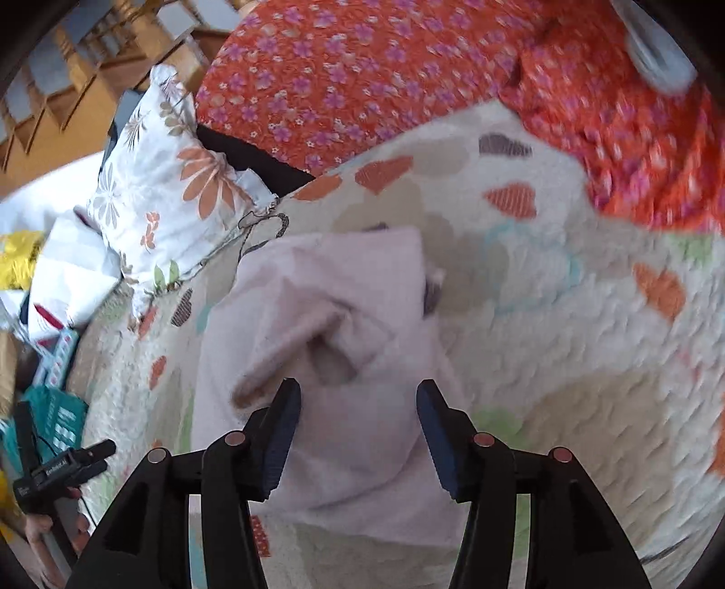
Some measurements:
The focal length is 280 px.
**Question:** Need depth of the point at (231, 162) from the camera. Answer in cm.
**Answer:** 43.0 cm.

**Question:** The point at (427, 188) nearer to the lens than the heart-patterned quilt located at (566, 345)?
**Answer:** No.

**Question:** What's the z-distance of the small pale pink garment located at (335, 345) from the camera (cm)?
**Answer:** 14.2 cm.

